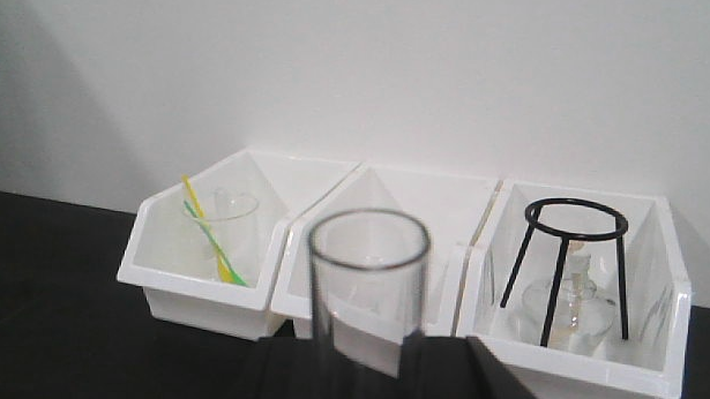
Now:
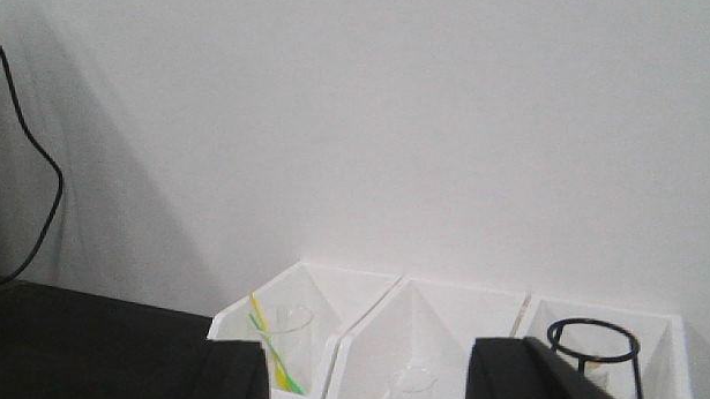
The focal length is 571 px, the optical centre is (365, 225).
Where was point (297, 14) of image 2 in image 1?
out of view
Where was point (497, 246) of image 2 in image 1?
[468, 124]
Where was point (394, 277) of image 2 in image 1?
[351, 163]
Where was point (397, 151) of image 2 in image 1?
[356, 11]
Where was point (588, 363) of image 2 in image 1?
[571, 243]
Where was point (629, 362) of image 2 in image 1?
[614, 242]
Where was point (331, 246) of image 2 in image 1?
[280, 129]
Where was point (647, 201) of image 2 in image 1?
[640, 65]
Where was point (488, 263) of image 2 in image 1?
[458, 144]
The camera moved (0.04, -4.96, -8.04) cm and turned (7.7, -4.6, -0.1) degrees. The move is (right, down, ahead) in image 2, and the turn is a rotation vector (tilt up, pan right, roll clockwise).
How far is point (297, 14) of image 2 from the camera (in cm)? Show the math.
In image 1: out of view, so can't triangulate
Depth ≈ 70.1 cm
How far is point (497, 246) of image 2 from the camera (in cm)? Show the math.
In image 1: (468, 124)
Lens distortion: small
Corrected for the turn = (468, 124) rotated by (-7.7, 4.6, 0.1) degrees = (514, 201)
Shift in y = 201 − 246 = -45 px
Pixels from centre = 201 − 225 = -24 px
Depth = (focal length × move down − pixels from centre × move ahead) ÷ shift = (571 × (-4.96) − (-24) × (-8.04)) ÷ (-45) = (-2832.16 − 192.96) ÷ (-45) = -3025.12 ÷ (-45) = 67.2 cm
